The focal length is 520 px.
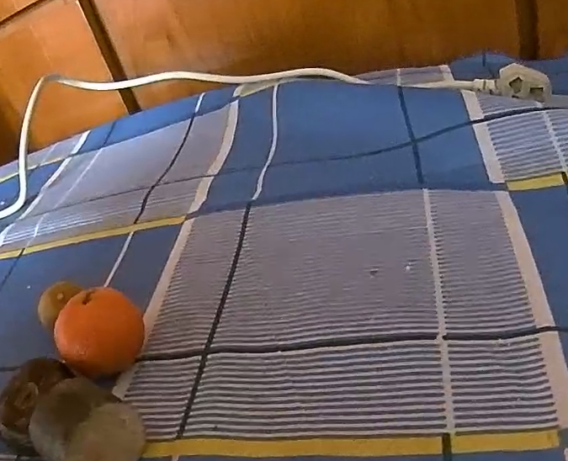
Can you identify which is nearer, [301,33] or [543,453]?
[543,453]

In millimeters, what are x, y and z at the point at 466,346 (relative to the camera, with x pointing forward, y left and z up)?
(176, -66, -40)

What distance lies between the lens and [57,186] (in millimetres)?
416

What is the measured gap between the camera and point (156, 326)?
0.758 feet

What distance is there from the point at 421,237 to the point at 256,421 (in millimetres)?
118

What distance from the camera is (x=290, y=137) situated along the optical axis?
35.3 centimetres

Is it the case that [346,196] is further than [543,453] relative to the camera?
Yes

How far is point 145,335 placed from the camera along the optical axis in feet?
0.750

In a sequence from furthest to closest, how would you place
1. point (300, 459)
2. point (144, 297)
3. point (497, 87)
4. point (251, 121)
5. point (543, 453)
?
point (251, 121) → point (497, 87) → point (144, 297) → point (300, 459) → point (543, 453)

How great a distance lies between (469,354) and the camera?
0.566 feet

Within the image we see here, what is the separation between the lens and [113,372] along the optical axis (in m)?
0.205

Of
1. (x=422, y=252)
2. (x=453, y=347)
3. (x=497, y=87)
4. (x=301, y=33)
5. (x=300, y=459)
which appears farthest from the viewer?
(x=301, y=33)

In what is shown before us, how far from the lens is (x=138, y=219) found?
320 mm

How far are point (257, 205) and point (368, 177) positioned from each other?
0.063 metres

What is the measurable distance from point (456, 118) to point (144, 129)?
274 millimetres

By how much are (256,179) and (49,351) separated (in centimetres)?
15.7

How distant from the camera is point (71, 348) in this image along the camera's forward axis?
0.644 feet

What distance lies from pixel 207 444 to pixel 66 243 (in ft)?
0.686

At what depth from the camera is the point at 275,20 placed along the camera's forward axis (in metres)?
0.456

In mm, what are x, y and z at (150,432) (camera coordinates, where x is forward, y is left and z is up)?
(178, 51, -73)

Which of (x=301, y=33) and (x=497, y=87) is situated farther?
(x=301, y=33)

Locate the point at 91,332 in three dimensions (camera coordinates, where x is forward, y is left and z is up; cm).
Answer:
(19.7, 7.8, -3.8)

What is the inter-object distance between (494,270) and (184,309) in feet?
0.454
